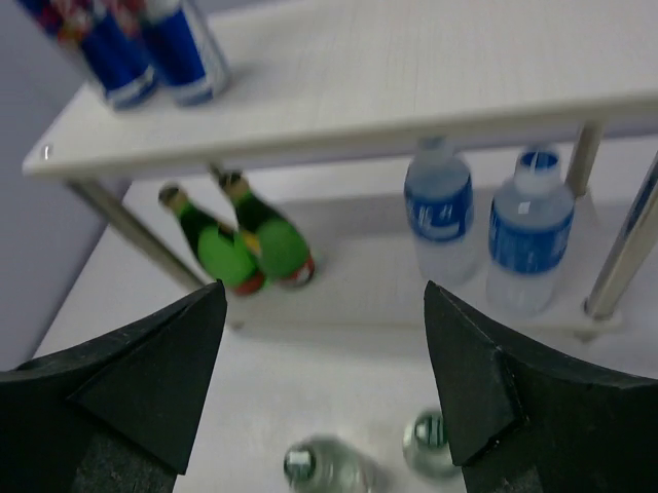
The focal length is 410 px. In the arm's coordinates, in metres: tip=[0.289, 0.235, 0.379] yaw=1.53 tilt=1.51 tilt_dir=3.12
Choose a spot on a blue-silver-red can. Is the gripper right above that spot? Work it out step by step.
Blue-silver-red can: pixel (99, 38)
Going straight down, the gripper lands at: (413, 420)
Error right in the image ≈ -0.167 m
Error up in the image ≈ 0.217 m
Image right, in the arm's axes = (cos(yaw), sin(yaw)) = (cos(1.53), sin(1.53)) = (0.041, 0.999)
Image up, in the arm's axes = (-sin(yaw), cos(yaw)) = (-0.999, 0.041)
Move = error right · image right + error up · image up = -0.167 · (0.041, 0.999) + 0.217 · (-0.999, 0.041) = (-0.224, -0.158) m
Target = tip + move = (0.289, 0.235) + (-0.224, -0.158) = (0.065, 0.077) m
Distance to move = √((-0.224)² + (-0.158)²) = 0.274 m
Lined up (within 0.02 m)? 0.274 ≥ 0.02, so no
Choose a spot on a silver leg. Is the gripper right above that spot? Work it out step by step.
Silver leg: pixel (99, 199)
Going straight down, the gripper lands at: (413, 420)
Error right in the image ≈ -0.252 m
Error up in the image ≈ 0.178 m
Image right, in the arm's axes = (cos(yaw), sin(yaw)) = (cos(1.53), sin(1.53)) = (0.041, 0.999)
Image up, in the arm's axes = (-sin(yaw), cos(yaw)) = (-0.999, 0.041)
Move = error right · image right + error up · image up = -0.252 · (0.041, 0.999) + 0.178 · (-0.999, 0.041) = (-0.188, -0.244) m
Target = tip + move = (0.289, 0.235) + (-0.188, -0.244) = (0.101, -0.009) m
Distance to move = √((-0.188)² + (-0.244)²) = 0.308 m
Lined up (within 0.02 m)? 0.308 ≥ 0.02, so no
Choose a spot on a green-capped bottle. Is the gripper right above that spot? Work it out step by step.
Green-capped bottle: pixel (220, 251)
Going straight down, the gripper lands at: (413, 420)
Error right in the image ≈ -0.207 m
Error up in the image ≈ 0.200 m
Image right, in the arm's axes = (cos(yaw), sin(yaw)) = (cos(1.53), sin(1.53)) = (0.041, 0.999)
Image up, in the arm's axes = (-sin(yaw), cos(yaw)) = (-0.999, 0.041)
Move = error right · image right + error up · image up = -0.207 · (0.041, 0.999) + 0.200 · (-0.999, 0.041) = (-0.208, -0.199) m
Target = tip + move = (0.289, 0.235) + (-0.208, -0.199) = (0.081, 0.036) m
Distance to move = √((-0.208)² + (-0.199)²) = 0.288 m
Lined up (within 0.02 m)? 0.288 ≥ 0.02, so no
